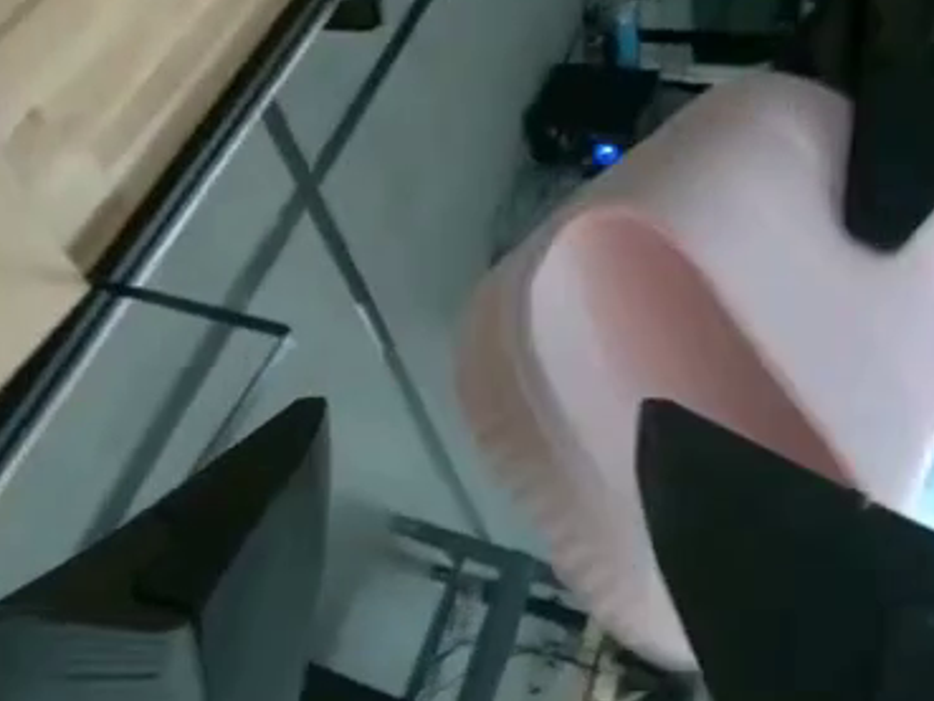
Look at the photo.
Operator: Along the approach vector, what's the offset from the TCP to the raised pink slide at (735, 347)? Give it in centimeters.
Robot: 5.6 centimeters
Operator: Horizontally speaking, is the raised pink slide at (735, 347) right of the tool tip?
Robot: yes
